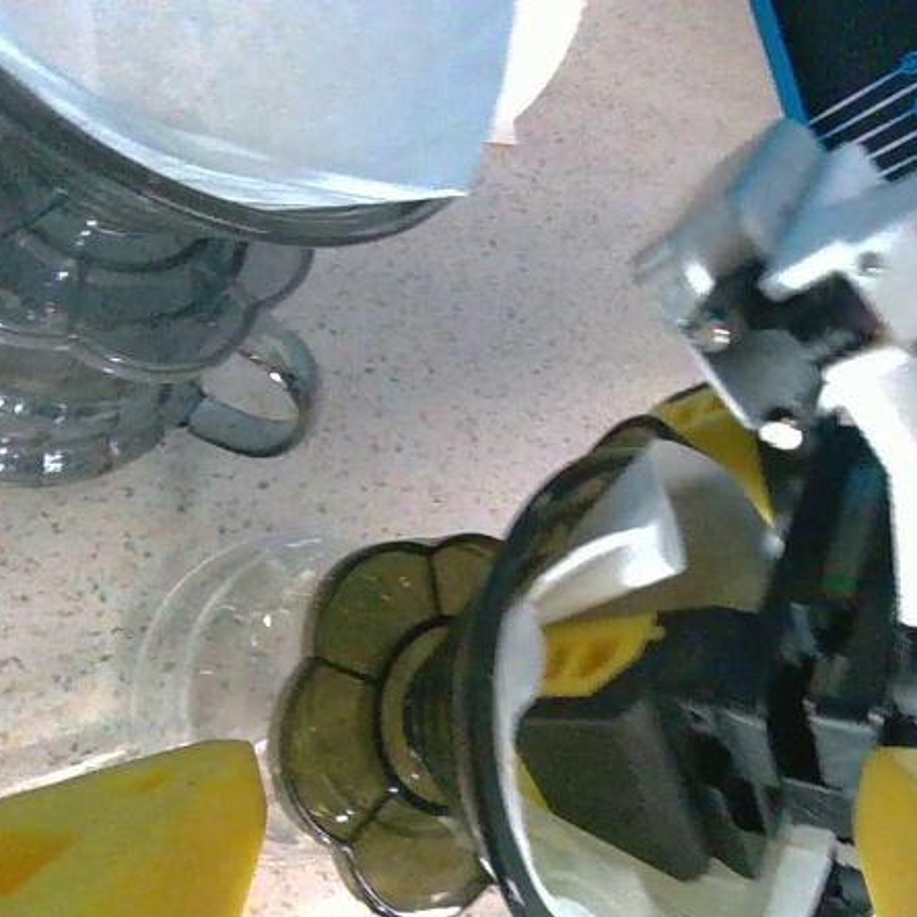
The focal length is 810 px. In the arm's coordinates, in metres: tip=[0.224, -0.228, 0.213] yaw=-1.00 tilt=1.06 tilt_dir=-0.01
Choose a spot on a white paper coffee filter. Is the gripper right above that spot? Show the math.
White paper coffee filter: at (279, 104)
Spot straight below the gripper: (76, 774)
Error right in the image: about -0.037 m (measured parallel to the ground, though from here the point appears right of the landing spot)
Error up in the image: about 0.089 m
Image right, in the arm's axes = (cos(yaw), sin(yaw)) = (cos(-1.00), sin(-1.00)) = (0.540, -0.841)
Image up, in the arm's axes = (-sin(yaw), cos(yaw)) = (0.841, 0.540)
Move = error right * image right + error up * image up = -0.037 * (0.540, -0.841) + 0.089 * (0.841, 0.540) = (0.055, 0.079) m
Goal = tip + move = (0.224, -0.228) + (0.055, 0.079) = (0.279, -0.149) m
Length of the move = sqrt(0.055^2 + 0.079^2) = 0.096 m
Lined up (within 0.02 m)? 0.096 >= 0.02, so no
